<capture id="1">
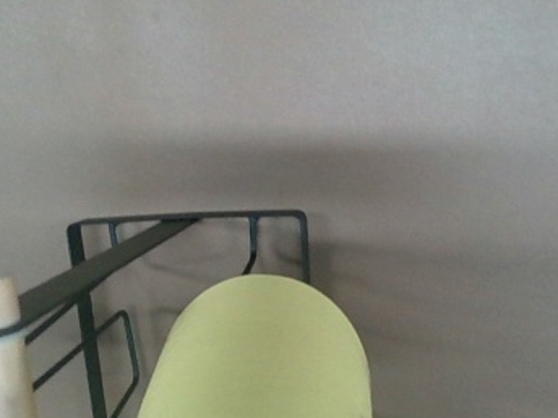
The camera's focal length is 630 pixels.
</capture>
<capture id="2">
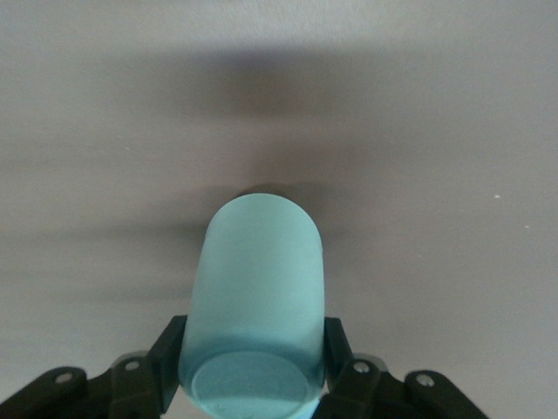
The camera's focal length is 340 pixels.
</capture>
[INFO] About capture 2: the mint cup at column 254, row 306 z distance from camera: 13 cm
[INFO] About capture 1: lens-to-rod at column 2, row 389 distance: 17 cm
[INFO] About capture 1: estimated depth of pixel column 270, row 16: 31 cm
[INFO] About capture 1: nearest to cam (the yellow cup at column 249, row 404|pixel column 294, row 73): the yellow cup at column 249, row 404
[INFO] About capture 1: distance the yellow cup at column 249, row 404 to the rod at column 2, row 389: 8 cm
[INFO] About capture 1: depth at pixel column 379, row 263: 33 cm
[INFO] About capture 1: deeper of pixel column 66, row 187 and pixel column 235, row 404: pixel column 66, row 187
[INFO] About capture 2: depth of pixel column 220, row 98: 18 cm
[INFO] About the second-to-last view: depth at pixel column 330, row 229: 33 cm
